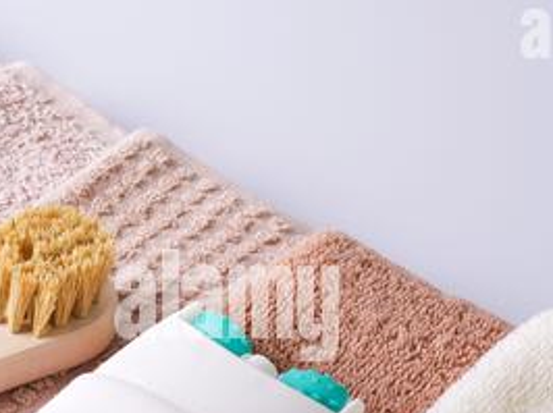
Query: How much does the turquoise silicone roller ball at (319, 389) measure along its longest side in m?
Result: 0.024 m
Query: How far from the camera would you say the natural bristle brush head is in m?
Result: 0.729 m
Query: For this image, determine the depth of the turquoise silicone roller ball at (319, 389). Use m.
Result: 0.725 m
